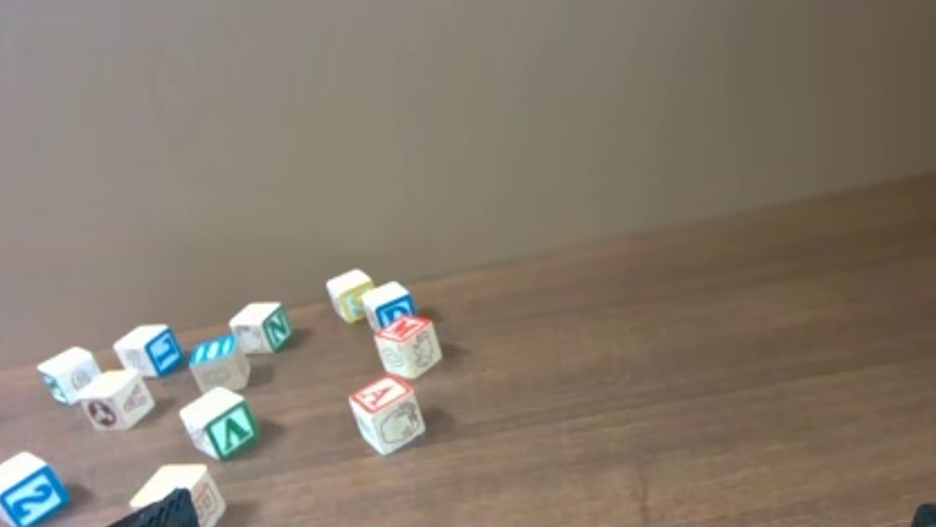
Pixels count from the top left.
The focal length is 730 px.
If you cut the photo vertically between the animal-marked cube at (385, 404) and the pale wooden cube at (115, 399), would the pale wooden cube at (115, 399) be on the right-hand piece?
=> No.
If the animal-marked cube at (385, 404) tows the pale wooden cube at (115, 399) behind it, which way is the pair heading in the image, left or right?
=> Right.
